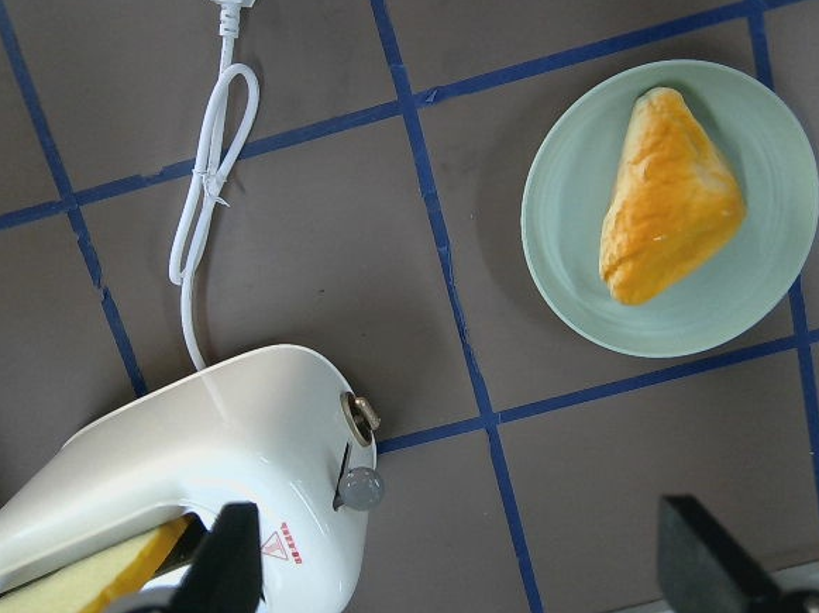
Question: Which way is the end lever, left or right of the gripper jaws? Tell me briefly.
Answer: The end lever lies to the gripper's left.

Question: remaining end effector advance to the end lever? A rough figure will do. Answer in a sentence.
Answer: Along where the gripper points, the separation between its tips and the end lever is 0.18 m.

